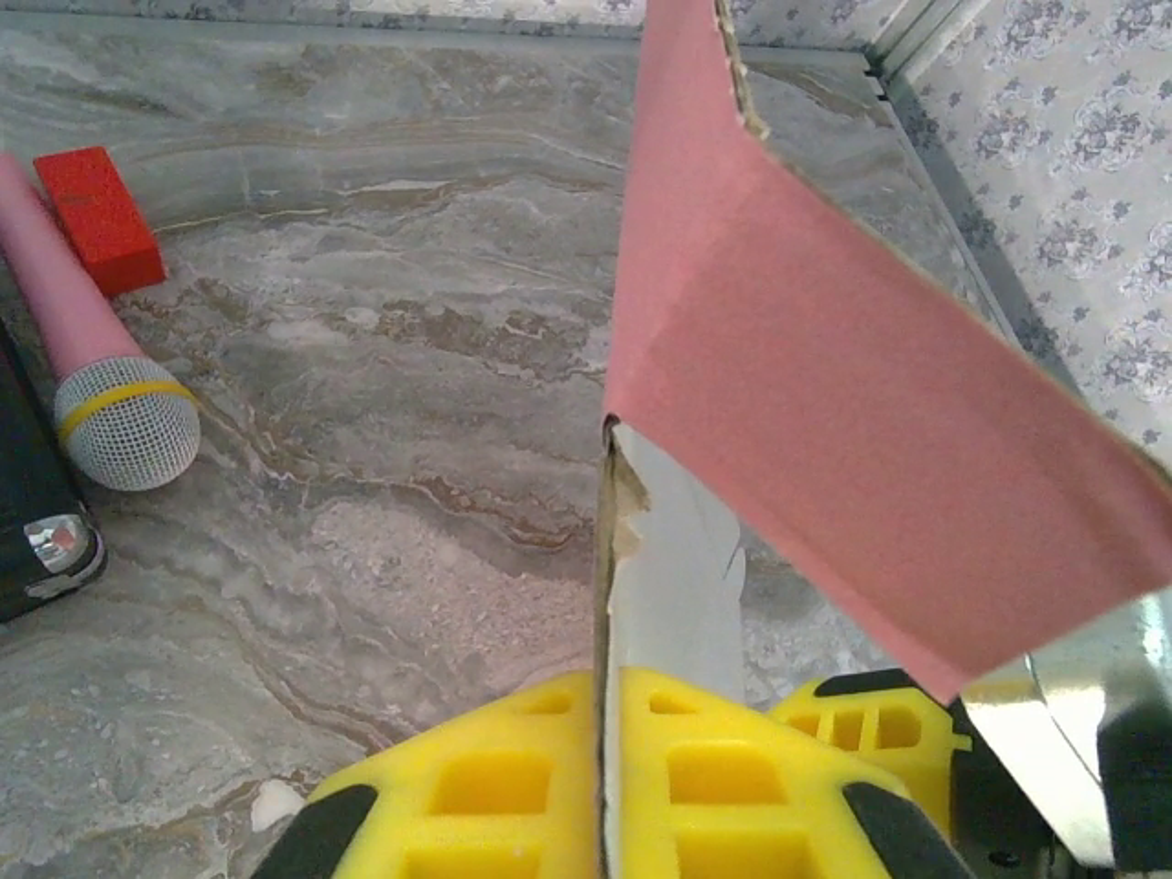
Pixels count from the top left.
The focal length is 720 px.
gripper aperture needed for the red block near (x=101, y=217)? About 33 mm, judging by the image.
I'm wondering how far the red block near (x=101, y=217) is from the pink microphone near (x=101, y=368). About 87 mm.
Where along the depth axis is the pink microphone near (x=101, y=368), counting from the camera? The depth is 286 mm.
